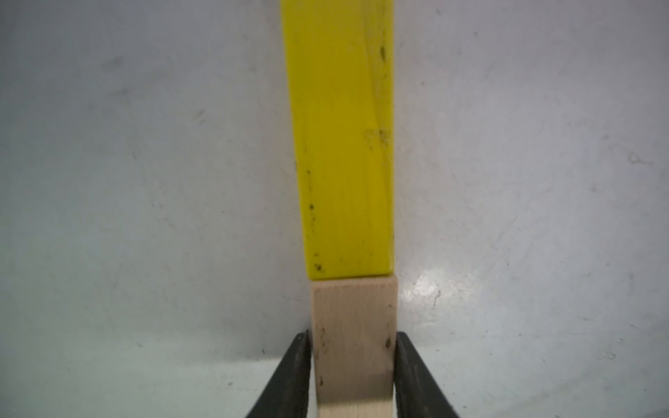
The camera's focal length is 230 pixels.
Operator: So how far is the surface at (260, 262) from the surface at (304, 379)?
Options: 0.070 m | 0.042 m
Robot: 0.042 m
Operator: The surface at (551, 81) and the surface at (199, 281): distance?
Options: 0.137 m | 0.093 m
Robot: 0.137 m
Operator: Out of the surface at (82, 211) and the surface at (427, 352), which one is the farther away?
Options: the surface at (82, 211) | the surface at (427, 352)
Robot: the surface at (427, 352)
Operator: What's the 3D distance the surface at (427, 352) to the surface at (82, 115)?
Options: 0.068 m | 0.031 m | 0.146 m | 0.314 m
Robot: 0.146 m
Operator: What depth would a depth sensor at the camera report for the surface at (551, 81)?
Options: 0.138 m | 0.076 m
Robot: 0.076 m
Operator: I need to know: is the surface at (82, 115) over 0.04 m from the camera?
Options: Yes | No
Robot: Yes
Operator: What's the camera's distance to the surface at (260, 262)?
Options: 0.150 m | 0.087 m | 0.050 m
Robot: 0.087 m
